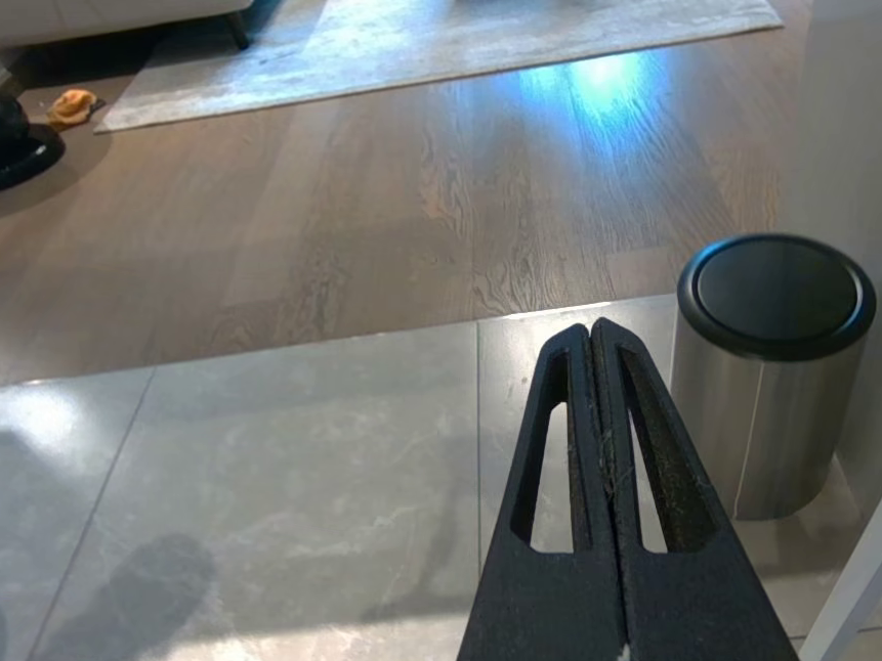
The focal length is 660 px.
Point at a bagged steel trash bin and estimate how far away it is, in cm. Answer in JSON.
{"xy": [774, 293], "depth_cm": 72.8}
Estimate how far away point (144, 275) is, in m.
1.385
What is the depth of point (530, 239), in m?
1.319
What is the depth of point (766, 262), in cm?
76.2
